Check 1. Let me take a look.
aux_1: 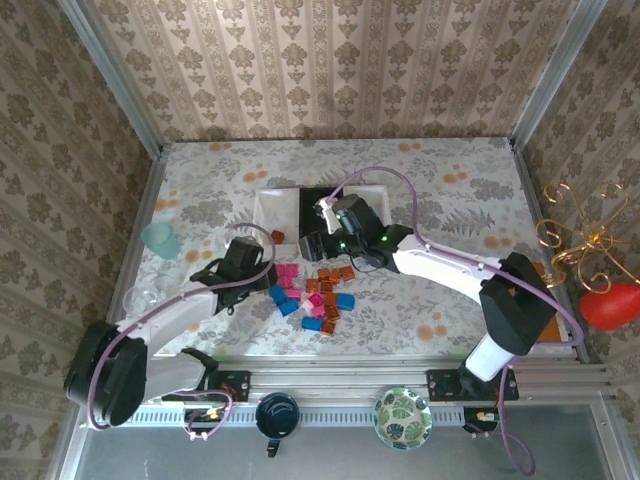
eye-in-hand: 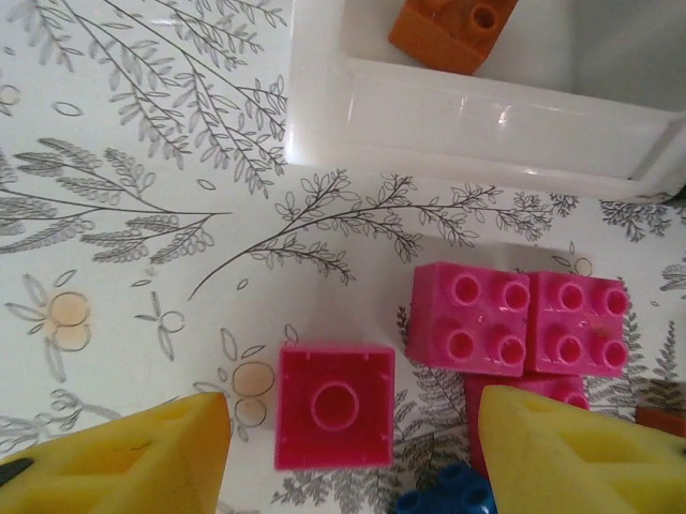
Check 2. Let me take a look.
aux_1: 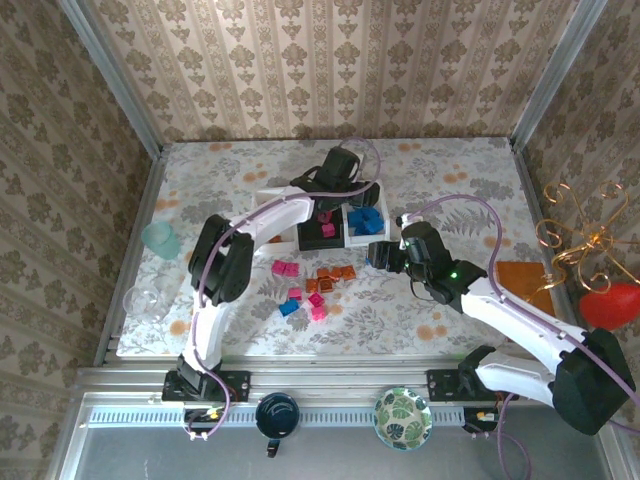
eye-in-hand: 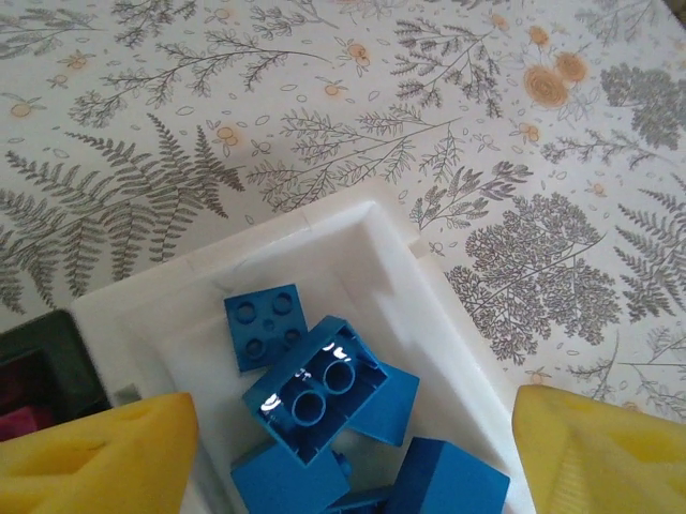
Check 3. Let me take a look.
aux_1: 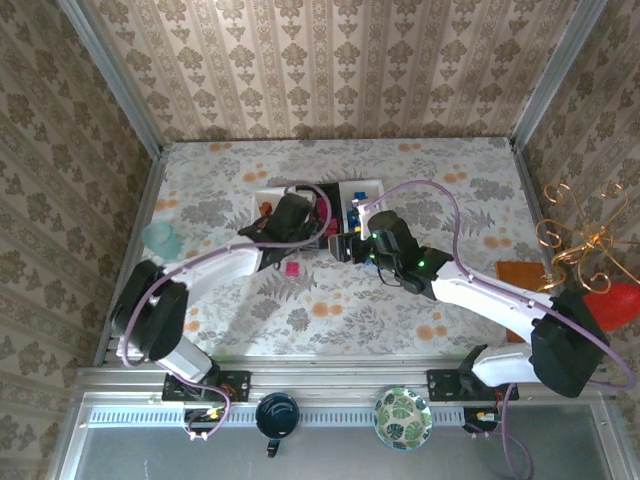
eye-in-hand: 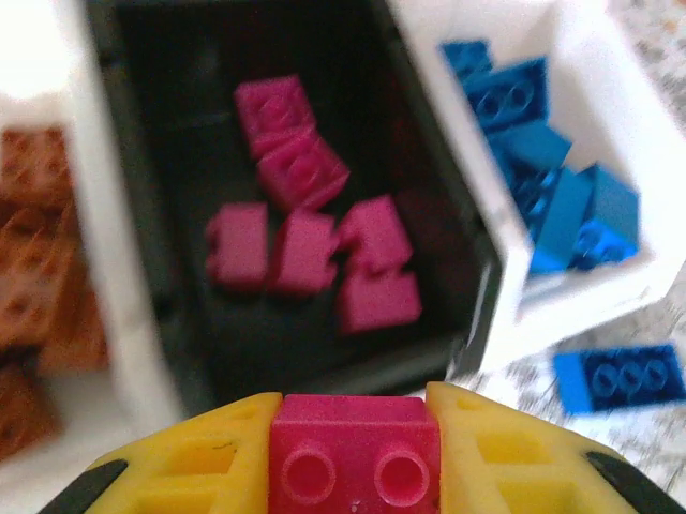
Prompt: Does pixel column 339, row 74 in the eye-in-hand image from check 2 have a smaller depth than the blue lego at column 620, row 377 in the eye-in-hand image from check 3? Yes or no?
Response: no

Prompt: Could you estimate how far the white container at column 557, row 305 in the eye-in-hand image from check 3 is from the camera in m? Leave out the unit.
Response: 0.190

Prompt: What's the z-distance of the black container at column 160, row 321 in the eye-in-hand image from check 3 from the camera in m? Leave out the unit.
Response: 0.121

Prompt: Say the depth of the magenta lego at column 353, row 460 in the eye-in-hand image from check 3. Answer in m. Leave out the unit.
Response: 0.072

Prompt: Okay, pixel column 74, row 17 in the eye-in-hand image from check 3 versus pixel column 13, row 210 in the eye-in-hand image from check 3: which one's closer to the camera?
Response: pixel column 74, row 17 in the eye-in-hand image from check 3

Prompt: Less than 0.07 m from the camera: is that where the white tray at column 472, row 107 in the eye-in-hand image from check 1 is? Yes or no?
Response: no

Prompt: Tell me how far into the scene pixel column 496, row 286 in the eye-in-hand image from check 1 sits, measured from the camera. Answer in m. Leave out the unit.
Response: 0.125

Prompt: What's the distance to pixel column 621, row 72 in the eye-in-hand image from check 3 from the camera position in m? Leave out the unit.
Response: 0.207

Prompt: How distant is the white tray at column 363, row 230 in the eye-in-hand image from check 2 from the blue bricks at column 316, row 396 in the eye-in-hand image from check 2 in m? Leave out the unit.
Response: 0.069

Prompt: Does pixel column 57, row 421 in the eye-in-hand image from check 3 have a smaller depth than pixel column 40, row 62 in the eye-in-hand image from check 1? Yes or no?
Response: no

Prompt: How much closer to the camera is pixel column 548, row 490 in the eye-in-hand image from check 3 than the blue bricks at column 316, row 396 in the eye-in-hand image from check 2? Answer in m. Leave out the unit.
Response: 0.099

